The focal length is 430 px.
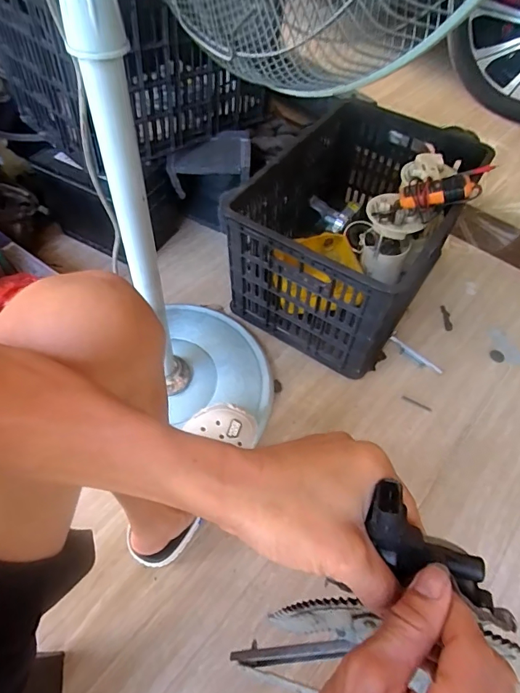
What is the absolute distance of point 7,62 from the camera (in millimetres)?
772

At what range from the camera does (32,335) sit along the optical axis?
29.3 centimetres

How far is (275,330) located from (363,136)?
0.487 metres

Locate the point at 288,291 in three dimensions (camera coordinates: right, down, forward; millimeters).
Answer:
(50, -99, 767)

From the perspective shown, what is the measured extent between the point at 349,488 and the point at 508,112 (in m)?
1.579

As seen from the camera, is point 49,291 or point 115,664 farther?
point 115,664

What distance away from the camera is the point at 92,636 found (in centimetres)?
59.3

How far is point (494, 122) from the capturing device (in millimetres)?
1350

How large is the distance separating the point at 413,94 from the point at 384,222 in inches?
32.71

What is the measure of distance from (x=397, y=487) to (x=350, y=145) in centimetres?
92.1

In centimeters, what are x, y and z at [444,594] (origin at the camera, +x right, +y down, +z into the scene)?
(9.3, 12.5, 21.5)

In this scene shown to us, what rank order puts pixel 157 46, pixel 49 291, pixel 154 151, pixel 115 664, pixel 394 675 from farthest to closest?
pixel 154 151 → pixel 157 46 → pixel 115 664 → pixel 49 291 → pixel 394 675

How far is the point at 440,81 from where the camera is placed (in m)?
1.539

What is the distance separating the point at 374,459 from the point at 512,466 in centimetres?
64.3

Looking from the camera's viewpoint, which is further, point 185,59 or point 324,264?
point 185,59

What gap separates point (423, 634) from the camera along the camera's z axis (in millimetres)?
206

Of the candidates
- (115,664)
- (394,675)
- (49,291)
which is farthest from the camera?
(115,664)

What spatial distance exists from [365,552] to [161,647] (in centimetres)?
51.2

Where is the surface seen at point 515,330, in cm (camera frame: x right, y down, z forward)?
(55.2, -3.4, 92.2)

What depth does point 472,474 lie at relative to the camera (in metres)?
0.739

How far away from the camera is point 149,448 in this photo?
8.90 inches

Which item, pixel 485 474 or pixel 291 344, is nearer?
pixel 485 474

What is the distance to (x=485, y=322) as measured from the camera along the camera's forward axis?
3.060 feet
